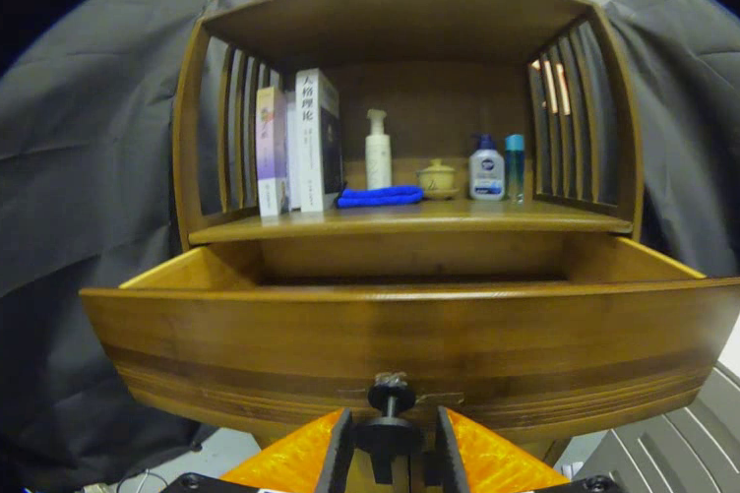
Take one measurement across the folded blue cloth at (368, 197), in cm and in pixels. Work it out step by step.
Real size ≈ 13.2 cm
Edges: (336, 200), (423, 194)
Size in the image = sqrt((423 - 336)^2 + (200 - 194)^2) = 87 px
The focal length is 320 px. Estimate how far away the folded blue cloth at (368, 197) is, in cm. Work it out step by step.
Distance = focal length * real size / size in the image = 320 * 13.2 / 87 = 48.6 cm
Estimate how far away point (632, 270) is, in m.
0.271
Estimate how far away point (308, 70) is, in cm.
35.7
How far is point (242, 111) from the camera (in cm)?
39.1
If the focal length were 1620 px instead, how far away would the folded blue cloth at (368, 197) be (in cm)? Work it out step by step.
Distance = focal length * real size / size in the image = 1620 * 13.2 / 87 = 245.8 cm
